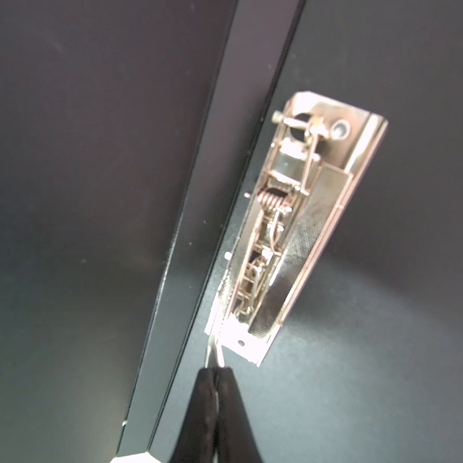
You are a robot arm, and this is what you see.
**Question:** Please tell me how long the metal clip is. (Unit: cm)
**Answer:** The object referred to as the metal clip is roughly 8.9 cm long.

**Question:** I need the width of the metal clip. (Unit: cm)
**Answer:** The estimated width of the metal clip is 2.8 cm.

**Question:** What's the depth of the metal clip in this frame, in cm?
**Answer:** The depth of the metal clip is 7.8 cm.

